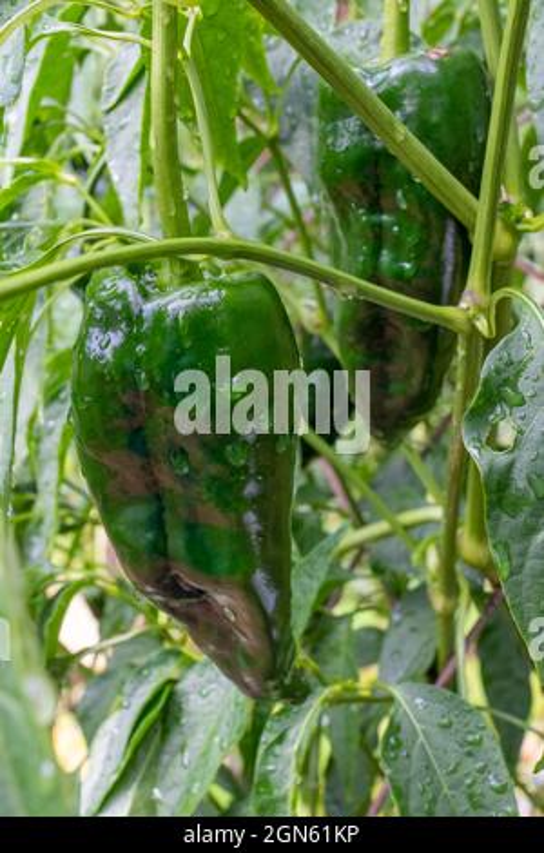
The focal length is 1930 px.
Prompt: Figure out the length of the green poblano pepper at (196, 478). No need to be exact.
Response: 0.11 m

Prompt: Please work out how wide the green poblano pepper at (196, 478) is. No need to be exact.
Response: 0.05 m

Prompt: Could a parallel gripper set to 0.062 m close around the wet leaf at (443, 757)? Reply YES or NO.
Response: YES

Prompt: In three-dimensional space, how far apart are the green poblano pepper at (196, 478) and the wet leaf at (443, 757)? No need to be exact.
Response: 0.13 m

